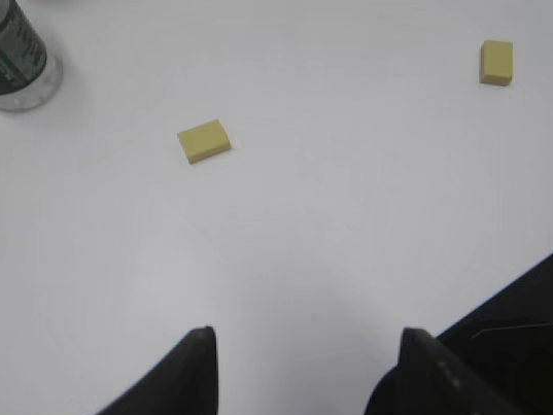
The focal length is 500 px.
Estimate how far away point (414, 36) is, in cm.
39.9
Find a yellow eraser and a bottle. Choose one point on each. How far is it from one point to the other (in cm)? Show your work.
Yellow eraser: at (204, 141), depth ≈ 35.7 cm
Bottle: at (11, 69), depth ≈ 33.4 cm
Gap across the image ≈ 12.8 cm
Depth gap = 35.7 - 33.4 = 2.3 cm
Total distance = √(gap across the image² + depth gap²) = √(12.8² + 2.3²) = 13.0 cm
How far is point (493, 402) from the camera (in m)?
0.085
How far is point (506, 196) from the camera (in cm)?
35.4
